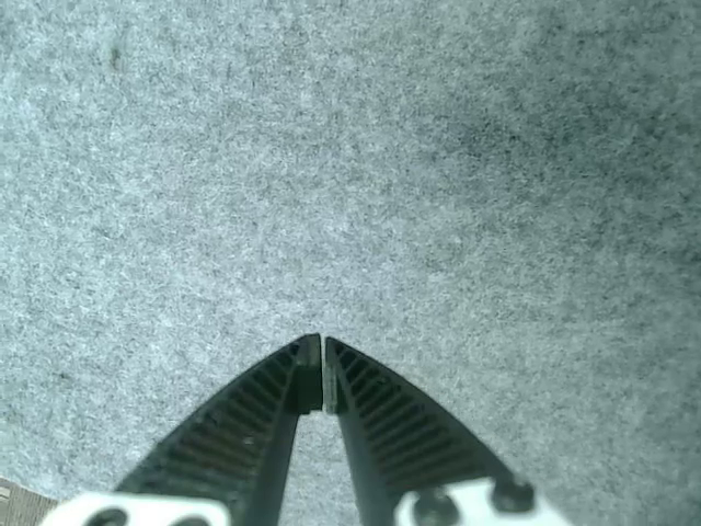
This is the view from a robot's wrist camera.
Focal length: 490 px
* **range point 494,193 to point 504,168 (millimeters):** 11
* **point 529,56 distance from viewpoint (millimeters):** 197
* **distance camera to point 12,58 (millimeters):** 218
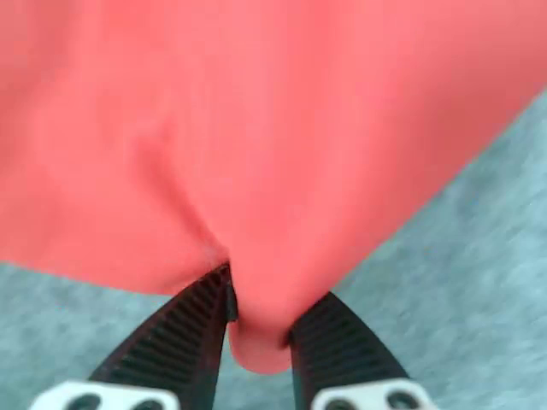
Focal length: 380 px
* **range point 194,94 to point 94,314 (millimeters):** 105
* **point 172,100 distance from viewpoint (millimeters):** 126
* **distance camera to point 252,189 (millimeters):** 135
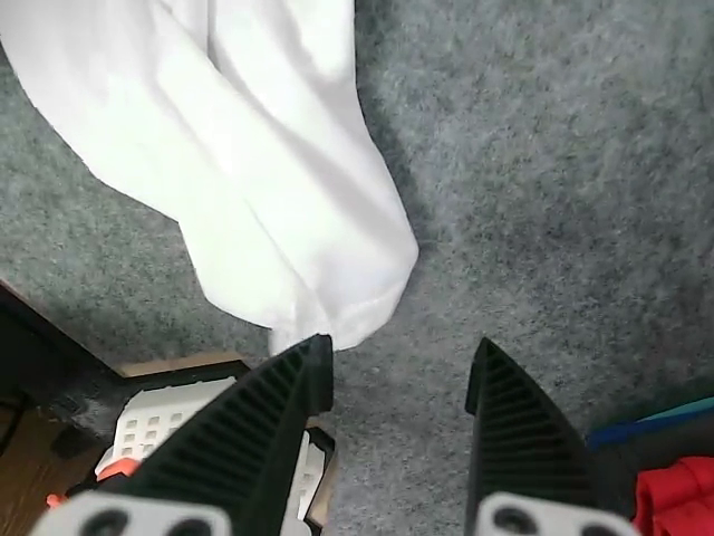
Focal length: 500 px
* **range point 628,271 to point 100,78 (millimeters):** 222
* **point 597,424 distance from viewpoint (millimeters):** 252
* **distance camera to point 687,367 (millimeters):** 237
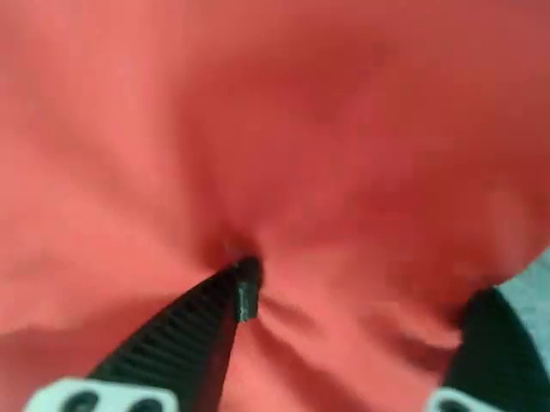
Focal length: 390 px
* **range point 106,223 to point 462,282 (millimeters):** 119
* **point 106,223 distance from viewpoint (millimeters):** 137
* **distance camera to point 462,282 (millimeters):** 118
